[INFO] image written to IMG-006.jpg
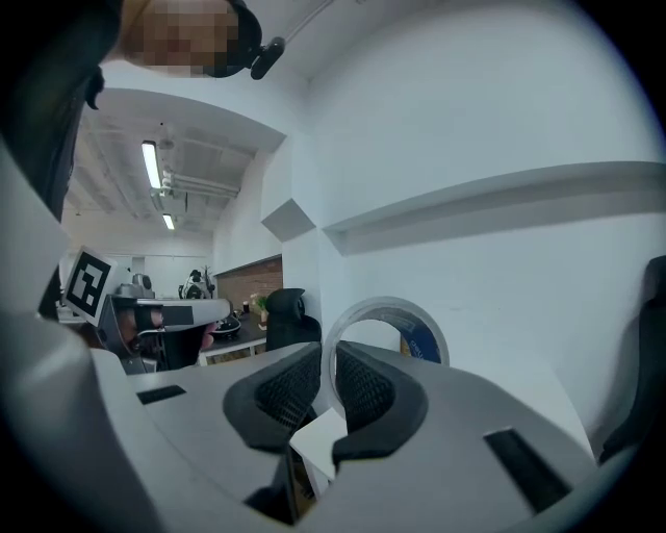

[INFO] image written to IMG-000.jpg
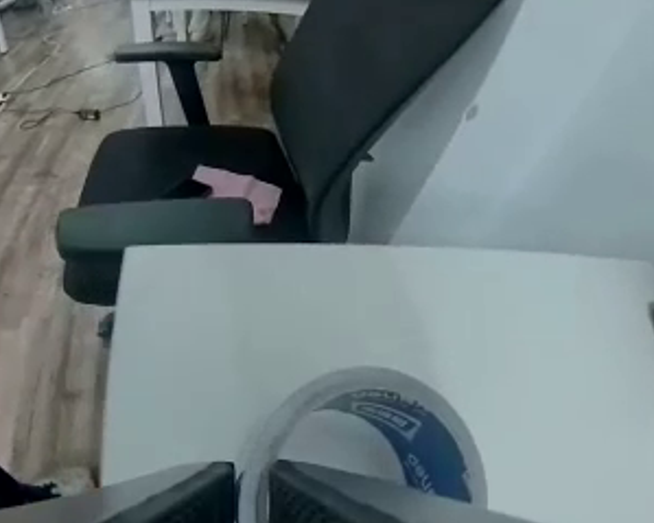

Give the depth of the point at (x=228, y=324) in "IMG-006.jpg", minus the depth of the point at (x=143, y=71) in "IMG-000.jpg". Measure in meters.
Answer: 0.265 m
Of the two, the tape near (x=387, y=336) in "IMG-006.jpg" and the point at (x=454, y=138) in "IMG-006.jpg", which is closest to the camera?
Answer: The point at (x=454, y=138) in "IMG-006.jpg"
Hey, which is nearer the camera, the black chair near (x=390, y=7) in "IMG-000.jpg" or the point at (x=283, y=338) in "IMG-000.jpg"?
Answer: The point at (x=283, y=338) in "IMG-000.jpg"
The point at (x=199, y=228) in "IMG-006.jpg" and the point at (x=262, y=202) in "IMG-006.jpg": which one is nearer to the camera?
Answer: The point at (x=262, y=202) in "IMG-006.jpg"
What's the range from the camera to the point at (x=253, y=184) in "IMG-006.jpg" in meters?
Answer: 1.833 m
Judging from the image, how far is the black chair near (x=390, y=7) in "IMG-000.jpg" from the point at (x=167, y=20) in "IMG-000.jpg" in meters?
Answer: 3.110 m
